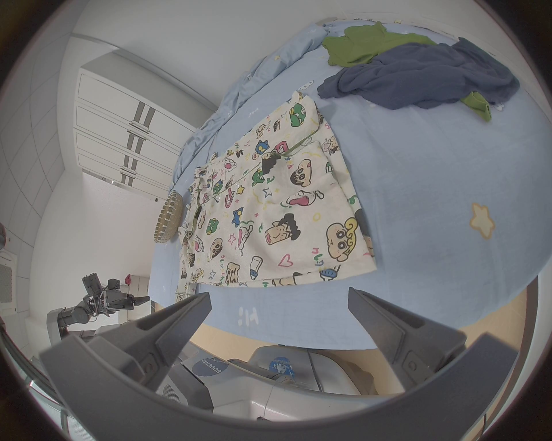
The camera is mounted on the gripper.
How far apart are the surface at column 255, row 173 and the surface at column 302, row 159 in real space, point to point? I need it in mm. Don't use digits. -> One hundred sixteen millimetres
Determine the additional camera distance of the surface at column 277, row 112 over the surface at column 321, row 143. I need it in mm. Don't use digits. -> One hundred twenty-three millimetres
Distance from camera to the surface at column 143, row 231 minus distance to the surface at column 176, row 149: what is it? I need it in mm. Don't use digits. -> Six hundred sixty-five millimetres
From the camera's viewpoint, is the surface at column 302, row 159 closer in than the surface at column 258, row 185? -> Yes
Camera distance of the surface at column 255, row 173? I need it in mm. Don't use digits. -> Three hundred fifteen millimetres
